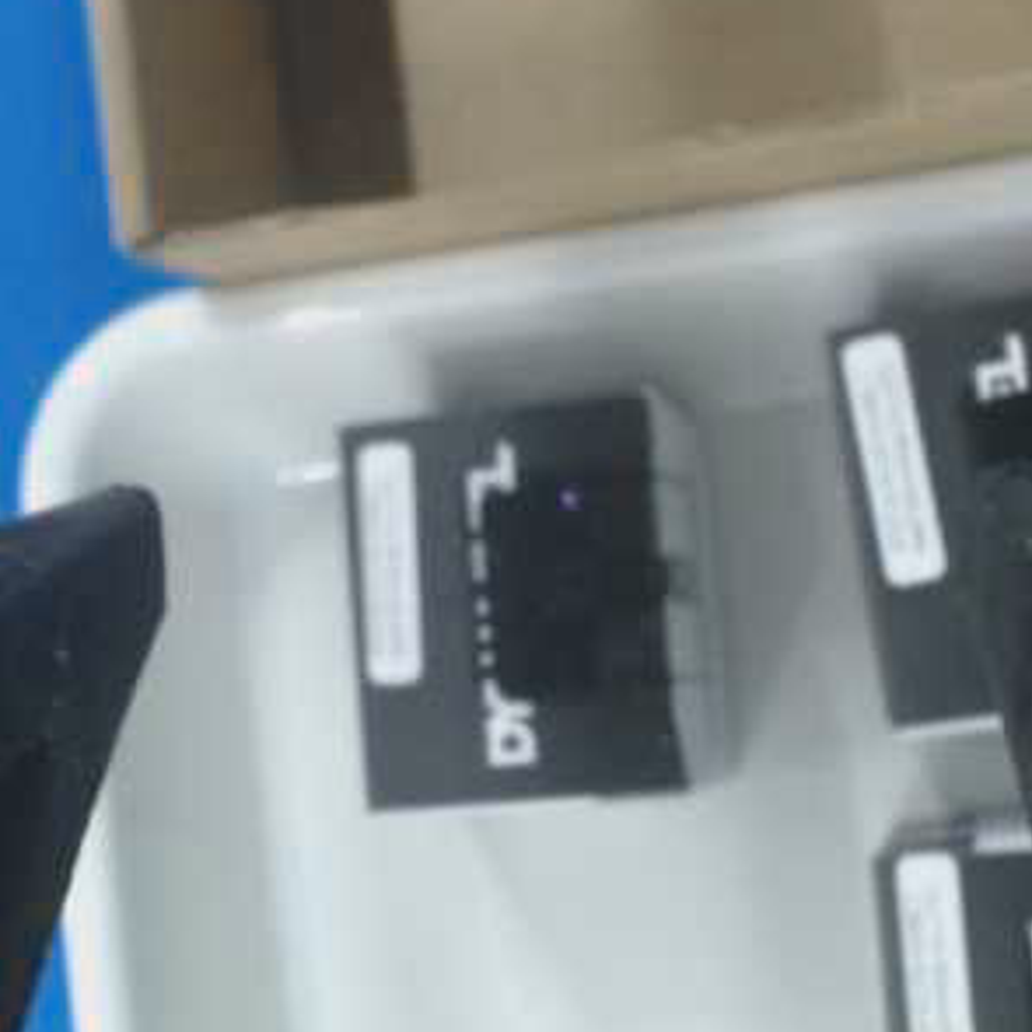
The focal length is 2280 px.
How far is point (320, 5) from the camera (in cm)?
39.2
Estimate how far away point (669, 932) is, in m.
0.36
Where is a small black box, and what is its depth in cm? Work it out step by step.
Pixel: (526, 540)
Opposite edges: (518, 412), (545, 796)
Size in the image = sqrt((545 - 518)^2 + (796 - 412)^2) = 385 px
Actual size: about 5.3 cm
Depth = focal length * actual size / size in the image = 2280 * 5.3 / 385 = 31.4 cm
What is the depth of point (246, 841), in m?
0.38
